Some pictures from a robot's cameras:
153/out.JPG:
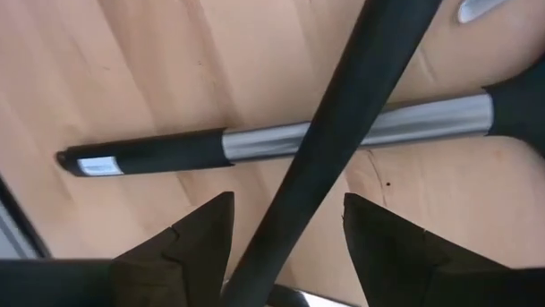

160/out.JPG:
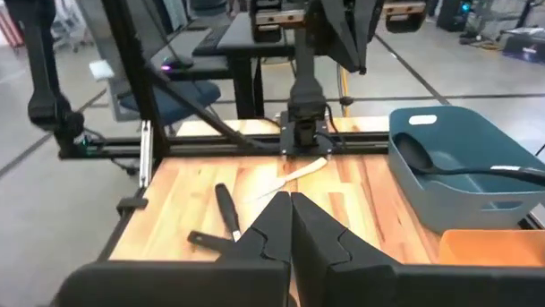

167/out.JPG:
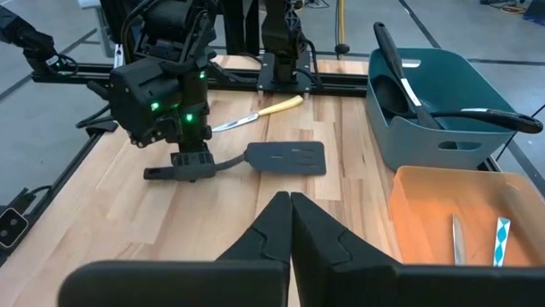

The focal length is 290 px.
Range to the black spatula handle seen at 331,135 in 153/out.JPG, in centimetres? About 10.5 cm from the camera.
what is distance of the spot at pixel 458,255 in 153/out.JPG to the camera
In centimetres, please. Its depth is about 6.3 cm.
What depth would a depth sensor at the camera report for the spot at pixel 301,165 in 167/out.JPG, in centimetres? About 49.4 cm from the camera.
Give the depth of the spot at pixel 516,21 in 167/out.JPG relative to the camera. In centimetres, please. Looks like 337.8 cm.
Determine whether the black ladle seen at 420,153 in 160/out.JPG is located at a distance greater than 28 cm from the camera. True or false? True
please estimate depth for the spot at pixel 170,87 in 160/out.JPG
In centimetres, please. Estimated at 61.7 cm.
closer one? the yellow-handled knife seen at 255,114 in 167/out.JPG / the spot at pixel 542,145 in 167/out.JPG That would be the yellow-handled knife seen at 255,114 in 167/out.JPG.
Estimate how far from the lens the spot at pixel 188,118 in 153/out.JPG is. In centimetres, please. About 15.1 cm from the camera.
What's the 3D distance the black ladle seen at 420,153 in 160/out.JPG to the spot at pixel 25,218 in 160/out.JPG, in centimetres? The distance is about 212.9 cm.
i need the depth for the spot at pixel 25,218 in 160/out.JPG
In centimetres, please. About 168.9 cm from the camera.
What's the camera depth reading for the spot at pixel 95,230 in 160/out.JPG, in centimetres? Its depth is about 159.5 cm.
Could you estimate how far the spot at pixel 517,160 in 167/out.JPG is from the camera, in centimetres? Looks like 176.1 cm.
